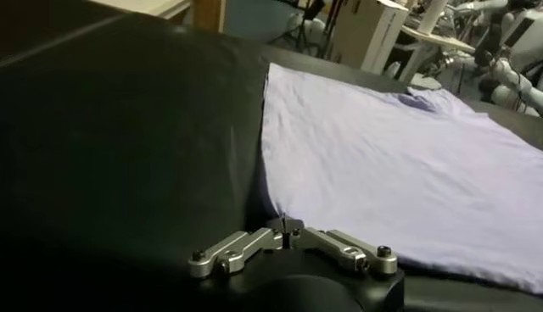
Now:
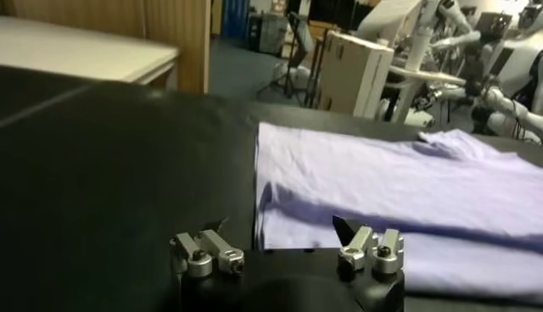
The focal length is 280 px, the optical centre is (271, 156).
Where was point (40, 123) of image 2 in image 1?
[90, 43]
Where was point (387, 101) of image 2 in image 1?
[398, 64]
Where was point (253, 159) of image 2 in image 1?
[262, 90]
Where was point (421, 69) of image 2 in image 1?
[433, 32]
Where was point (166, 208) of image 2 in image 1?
[196, 115]
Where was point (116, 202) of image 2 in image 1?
[159, 106]
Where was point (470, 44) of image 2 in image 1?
[496, 11]
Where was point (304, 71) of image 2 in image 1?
[319, 24]
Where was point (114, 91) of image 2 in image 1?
[144, 23]
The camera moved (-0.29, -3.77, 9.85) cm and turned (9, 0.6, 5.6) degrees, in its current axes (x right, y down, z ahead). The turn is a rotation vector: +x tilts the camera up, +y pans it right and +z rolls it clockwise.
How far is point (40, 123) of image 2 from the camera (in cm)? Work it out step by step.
Same point in image 1: (90, 43)
Lens distortion: small
With the camera's turn undone = (90, 43) rotated by (-9, -0.6, -5.6) degrees = (86, 108)
Shift in x = 86 − 40 = 46 px
Pixels from centre = 86 − 271 = -185 px
Depth = (focal length × move right − pixels from centre × move ahead) ÷ shift = (280 × (-0.29) − (-185) × 9.85) ÷ 46 = (-81.2 − (-1822.25)) ÷ 46 = 1741.05 ÷ 46 = 37.8 cm
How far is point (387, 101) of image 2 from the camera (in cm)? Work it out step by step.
Same point in image 1: (398, 64)
Lens distortion: small
With the camera's turn undone = (398, 64) rotated by (-9, -0.6, -5.6) degrees = (382, 100)
Shift in x = 382 − 387 = -5 px, too small to triangulate
Depth ≈ 299.5 cm
